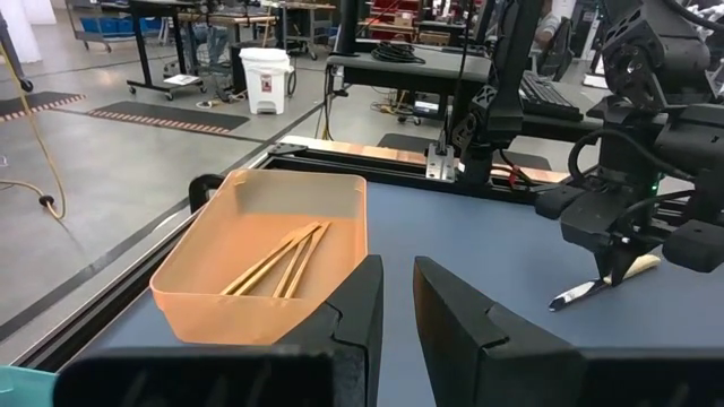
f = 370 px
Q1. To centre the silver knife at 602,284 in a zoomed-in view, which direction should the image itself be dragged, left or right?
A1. Left

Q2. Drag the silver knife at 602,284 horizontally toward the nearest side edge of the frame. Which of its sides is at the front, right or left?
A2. Right

